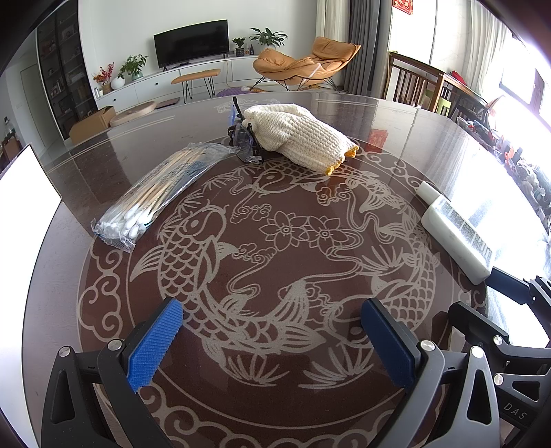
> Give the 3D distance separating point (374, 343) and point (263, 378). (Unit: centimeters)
5.9 centimeters.
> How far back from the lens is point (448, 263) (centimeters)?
12.7 centimeters.
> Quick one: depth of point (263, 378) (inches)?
3.6 inches.
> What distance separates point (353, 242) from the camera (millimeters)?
141 millimeters.
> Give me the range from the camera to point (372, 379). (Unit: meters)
0.087 meters.
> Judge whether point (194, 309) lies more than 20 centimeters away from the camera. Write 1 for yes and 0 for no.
0
